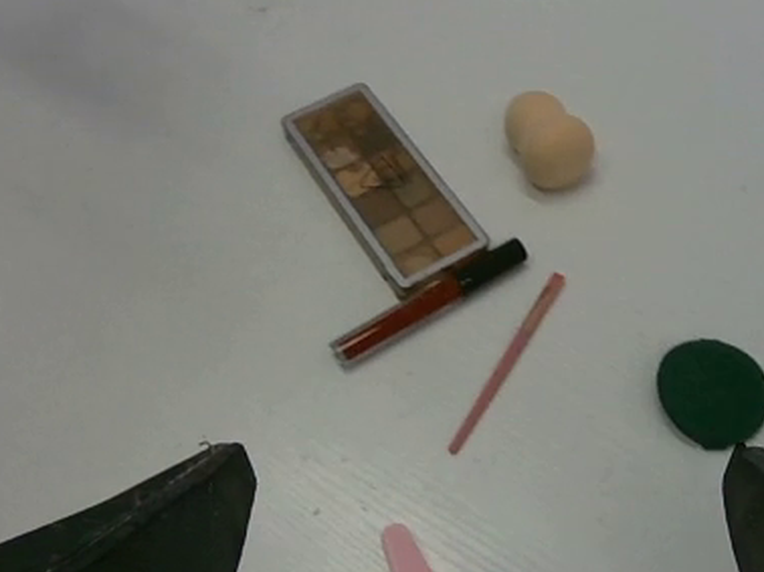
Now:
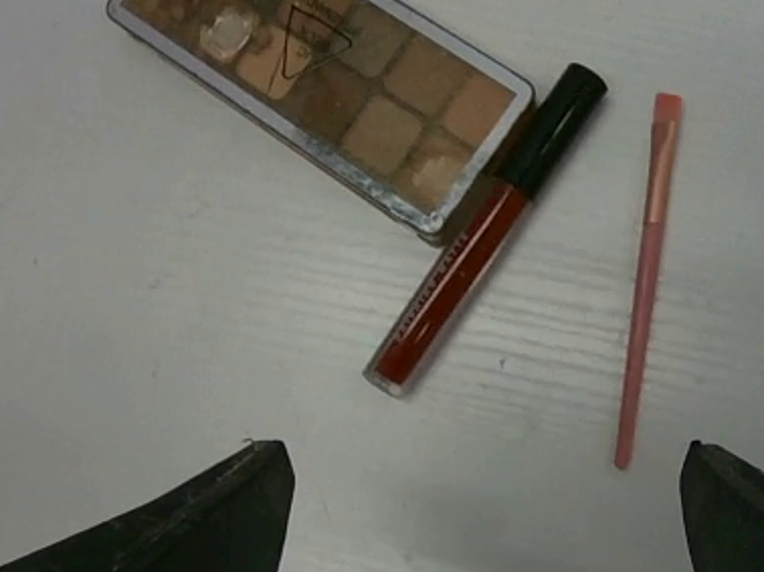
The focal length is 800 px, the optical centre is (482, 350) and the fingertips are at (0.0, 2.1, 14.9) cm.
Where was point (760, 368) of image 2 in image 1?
[549, 434]
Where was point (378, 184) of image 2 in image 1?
[386, 255]
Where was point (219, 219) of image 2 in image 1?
[287, 241]
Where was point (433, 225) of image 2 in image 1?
[404, 284]
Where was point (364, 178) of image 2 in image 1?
[379, 249]
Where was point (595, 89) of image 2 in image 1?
[520, 255]
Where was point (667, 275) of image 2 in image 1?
[521, 363]
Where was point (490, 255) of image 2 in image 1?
[428, 314]
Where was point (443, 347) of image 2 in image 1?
[380, 352]
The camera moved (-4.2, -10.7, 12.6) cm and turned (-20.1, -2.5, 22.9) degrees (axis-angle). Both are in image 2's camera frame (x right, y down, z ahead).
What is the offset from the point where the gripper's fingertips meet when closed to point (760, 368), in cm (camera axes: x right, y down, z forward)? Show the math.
Match in image 1: (549, 434)
Lens distortion: small
Without the rotation = (549, 434) rotated by (20.1, 2.5, -22.9) degrees = (558, 115)
Shift in y = 115 − 368 = -253 px
Pixels from centre = 115 − 350 = -235 px
Depth = (focal length × move down − pixels from centre × move ahead) ÷ shift = (800 × (-10.7) − (-235) × 12.6) ÷ (-253) = (-8560 − (-2961)) ÷ (-253) = -5599 ÷ (-253) = 22.1 cm
Right of the camera = (x − centre x) × depth ÷ focal length = (760 − 482) × 22.1 ÷ 800 = 7.7 cm
Down from the camera = (y − centre y) × depth ÷ focal length = (368 − 350) × 22.1 ÷ 800 = 0.5 cm
Offset = (right, down, depth) − fingertips = (7.7, 0.5, 22.1) − (0.0, 2.1, 14.9) = (7.7, -1.6, 7.2) cm
Between the fingers? no
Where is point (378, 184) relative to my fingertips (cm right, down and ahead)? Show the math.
Match in image 1: (386, 255)
Lens distortion: small
Without the rotation = (386, 255) rotated by (20.1, 2.5, -22.9) degrees = (321, -1)
Shift in y = -1 − 184 = -185 px
Pixels from centre = -1 − 350 = -351 px
Depth = (focal length × move down − pixels from centre × move ahead) ÷ shift = (800 × (-10.7) − (-351) × 12.6) ÷ (-185) = (-8560 − (-4422.6)) ÷ (-185) = -4137.4 ÷ (-185) = 22.4 cm
Right of the camera = (x − centre x) × depth ÷ focal length = (378 − 482) × 22.4 ÷ 800 = -2.9 cm
Down from the camera = (y − centre y) × depth ÷ focal length = (184 − 350) × 22.4 ÷ 800 = -4.6 cm
Offset = (right, down, depth) − fingertips = (-2.9, -4.6, 22.4) − (0.0, 2.1, 14.9) = (-2.9, -6.7, 7.5) cm
Between the fingers? no
